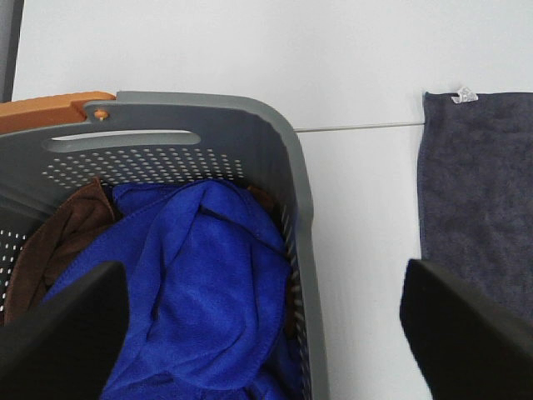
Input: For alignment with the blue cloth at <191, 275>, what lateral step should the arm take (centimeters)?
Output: Roughly 6 cm left for the blue cloth at <191, 275>.
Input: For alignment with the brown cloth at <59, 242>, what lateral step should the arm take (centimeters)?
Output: Roughly 18 cm left for the brown cloth at <59, 242>.
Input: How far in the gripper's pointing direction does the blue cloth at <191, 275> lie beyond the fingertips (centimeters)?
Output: Close to 20 cm.
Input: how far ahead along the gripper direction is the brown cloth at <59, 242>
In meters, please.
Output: 0.23 m from the fingertips.
